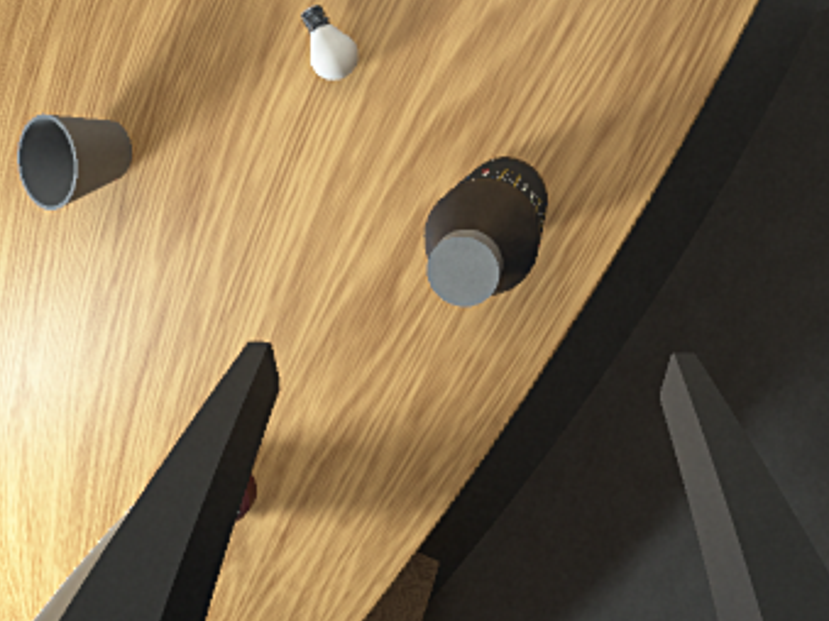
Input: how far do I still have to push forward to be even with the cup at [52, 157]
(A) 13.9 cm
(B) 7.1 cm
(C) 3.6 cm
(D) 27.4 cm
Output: (D) 27.4 cm
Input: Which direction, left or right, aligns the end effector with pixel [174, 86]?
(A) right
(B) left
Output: (B) left
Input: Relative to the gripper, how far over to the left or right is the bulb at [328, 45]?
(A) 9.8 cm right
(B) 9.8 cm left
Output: (B) 9.8 cm left
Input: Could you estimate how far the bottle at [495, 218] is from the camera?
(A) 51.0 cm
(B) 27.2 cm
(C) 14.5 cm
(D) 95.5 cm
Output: (B) 27.2 cm
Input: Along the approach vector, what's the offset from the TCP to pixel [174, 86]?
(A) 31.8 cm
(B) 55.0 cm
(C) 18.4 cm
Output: (A) 31.8 cm
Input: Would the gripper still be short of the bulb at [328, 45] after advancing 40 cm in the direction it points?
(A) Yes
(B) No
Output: (B) No
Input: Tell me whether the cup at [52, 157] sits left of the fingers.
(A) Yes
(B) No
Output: (A) Yes
